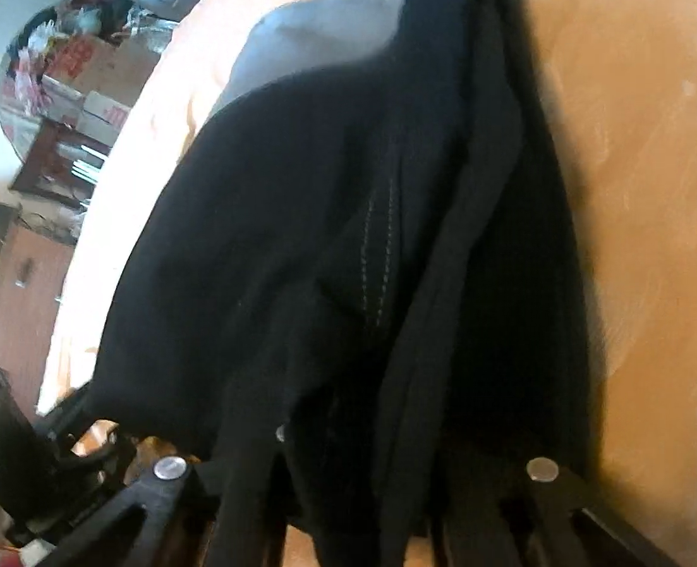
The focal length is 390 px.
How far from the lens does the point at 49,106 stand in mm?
1292

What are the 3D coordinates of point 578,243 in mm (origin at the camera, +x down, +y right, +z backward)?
(-11, 66, -98)

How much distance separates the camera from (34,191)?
135.8 cm

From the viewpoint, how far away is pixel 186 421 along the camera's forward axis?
0.547 feet

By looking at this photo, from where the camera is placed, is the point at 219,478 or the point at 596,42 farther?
the point at 596,42

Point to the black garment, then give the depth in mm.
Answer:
[298, 215], 160 mm

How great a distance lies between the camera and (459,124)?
0.373ft

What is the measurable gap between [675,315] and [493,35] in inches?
4.62

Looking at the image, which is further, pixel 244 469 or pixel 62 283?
pixel 62 283

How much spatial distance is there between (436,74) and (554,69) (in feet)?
0.15

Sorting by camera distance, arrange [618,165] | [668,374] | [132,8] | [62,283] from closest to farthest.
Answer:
[668,374] < [618,165] < [62,283] < [132,8]

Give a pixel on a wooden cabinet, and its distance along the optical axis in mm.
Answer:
(26, 303), 1084 mm

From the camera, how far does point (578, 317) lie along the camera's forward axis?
9.1 centimetres

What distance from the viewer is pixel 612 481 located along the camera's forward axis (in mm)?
72

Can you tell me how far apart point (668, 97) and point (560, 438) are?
4.38 inches

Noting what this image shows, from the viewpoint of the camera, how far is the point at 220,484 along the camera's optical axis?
7.2cm

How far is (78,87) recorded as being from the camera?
1304 millimetres

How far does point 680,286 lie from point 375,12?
20.9cm

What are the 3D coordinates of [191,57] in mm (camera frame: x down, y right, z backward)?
(-445, -317, -634)
